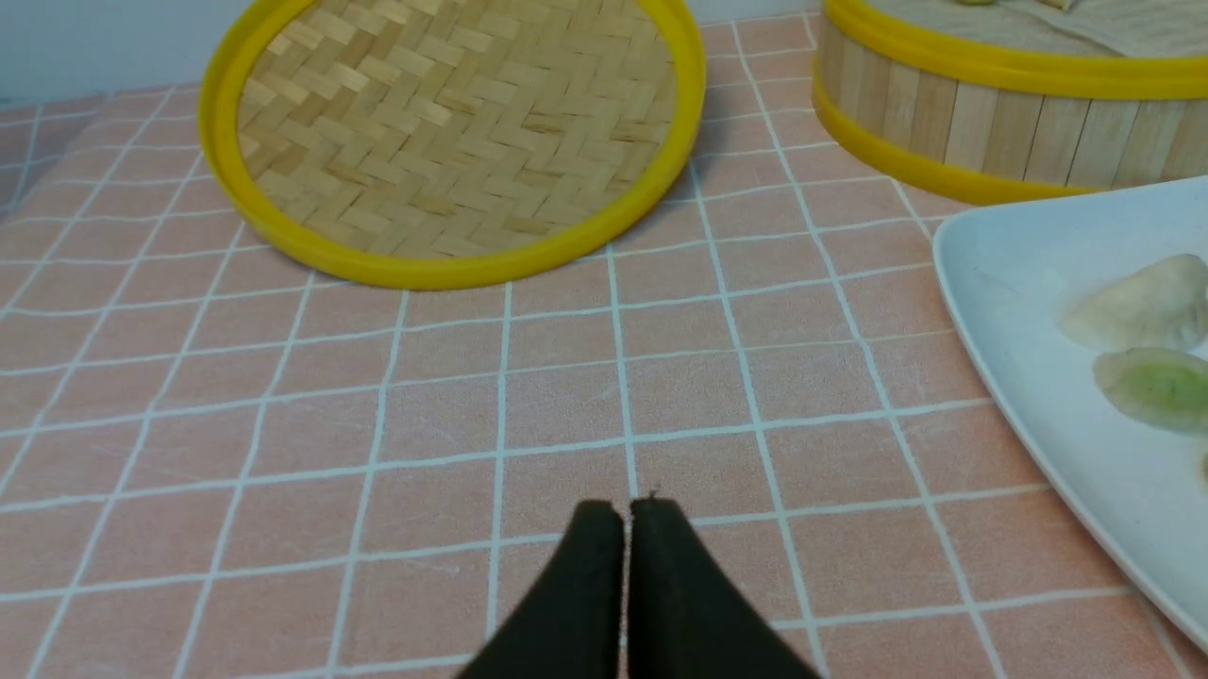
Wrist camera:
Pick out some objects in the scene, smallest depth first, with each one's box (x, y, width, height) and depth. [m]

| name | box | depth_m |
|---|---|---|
| dumpling | [1093, 348, 115, 88] | 0.287 |
| dumpling | [1060, 254, 148, 98] | 0.309 |
| white plate | [933, 177, 275, 475] | 0.345 |
| bamboo steamer basket | [813, 0, 395, 205] | 0.386 |
| yellow woven steamer lid | [199, 0, 506, 290] | 0.455 |

